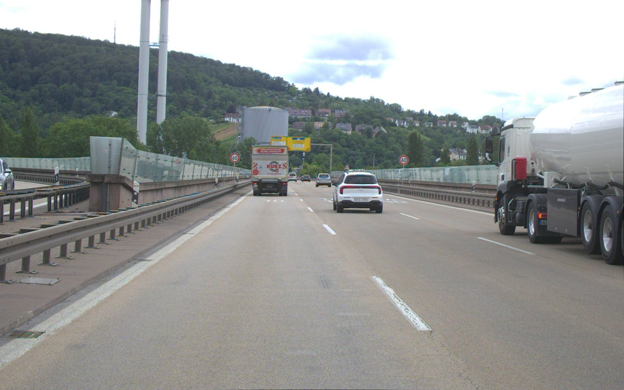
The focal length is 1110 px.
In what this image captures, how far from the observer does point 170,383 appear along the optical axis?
812 centimetres

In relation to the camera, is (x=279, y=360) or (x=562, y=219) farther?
(x=562, y=219)

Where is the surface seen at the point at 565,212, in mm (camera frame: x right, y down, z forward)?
(5592, 459, 24391)

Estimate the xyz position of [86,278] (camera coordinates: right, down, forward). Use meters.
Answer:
(-3.01, 1.17, 15.04)

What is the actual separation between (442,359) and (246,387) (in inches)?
78.8

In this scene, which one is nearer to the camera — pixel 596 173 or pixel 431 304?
pixel 431 304

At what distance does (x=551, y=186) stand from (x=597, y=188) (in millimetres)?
4580

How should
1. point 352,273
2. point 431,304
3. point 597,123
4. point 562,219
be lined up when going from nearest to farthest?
point 431,304 < point 352,273 < point 597,123 < point 562,219

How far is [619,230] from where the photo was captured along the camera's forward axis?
19459 millimetres

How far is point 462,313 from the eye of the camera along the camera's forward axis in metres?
12.3

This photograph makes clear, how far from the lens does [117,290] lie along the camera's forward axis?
14519 millimetres

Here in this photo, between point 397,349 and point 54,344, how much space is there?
10.0 feet

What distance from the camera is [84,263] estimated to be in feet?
55.4

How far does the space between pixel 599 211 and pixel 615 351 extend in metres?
11.3

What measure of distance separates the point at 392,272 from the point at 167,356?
332 inches

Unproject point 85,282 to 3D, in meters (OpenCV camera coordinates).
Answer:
(-2.95, 1.19, 14.60)

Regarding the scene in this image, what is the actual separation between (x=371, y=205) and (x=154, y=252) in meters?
23.8

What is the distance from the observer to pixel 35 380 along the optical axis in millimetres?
8260

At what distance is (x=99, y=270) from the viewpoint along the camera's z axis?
53.6 ft

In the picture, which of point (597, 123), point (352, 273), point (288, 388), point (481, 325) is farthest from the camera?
point (597, 123)

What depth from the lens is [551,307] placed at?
13.0 m

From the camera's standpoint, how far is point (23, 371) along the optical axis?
8.52 m

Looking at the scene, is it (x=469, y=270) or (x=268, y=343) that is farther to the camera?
(x=469, y=270)
